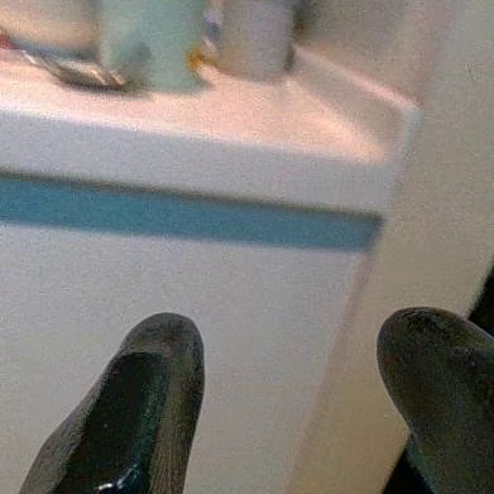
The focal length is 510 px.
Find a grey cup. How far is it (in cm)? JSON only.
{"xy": [252, 34], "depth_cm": 54.4}
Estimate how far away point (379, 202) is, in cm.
34.1
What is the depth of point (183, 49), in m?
0.388
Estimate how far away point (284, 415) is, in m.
0.461
